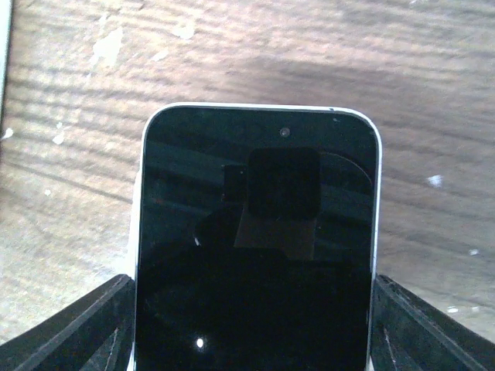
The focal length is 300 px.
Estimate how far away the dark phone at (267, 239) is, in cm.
8.9
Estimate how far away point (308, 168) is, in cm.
8.8
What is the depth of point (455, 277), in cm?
13.2
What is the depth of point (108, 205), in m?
0.16
